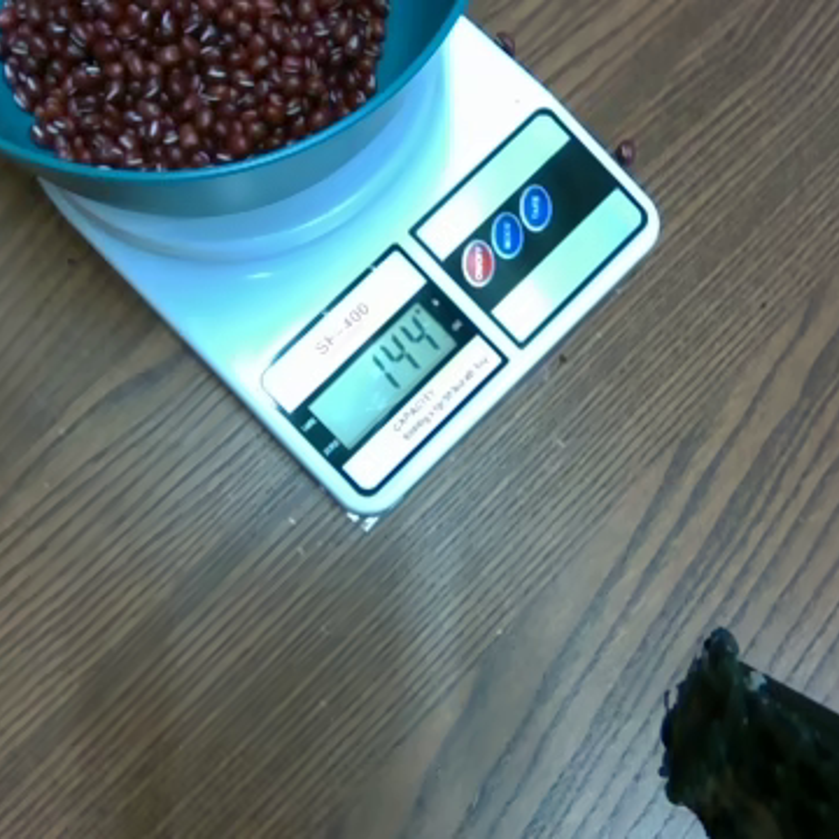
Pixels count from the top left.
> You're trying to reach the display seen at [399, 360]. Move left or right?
right
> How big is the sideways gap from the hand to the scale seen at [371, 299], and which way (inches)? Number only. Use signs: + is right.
+0.5
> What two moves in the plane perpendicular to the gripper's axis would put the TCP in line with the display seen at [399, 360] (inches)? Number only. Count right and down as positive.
+0.9, +0.8
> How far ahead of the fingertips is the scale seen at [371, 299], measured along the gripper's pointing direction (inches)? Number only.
6.9
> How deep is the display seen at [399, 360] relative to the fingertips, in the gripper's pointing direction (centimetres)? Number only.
16.7
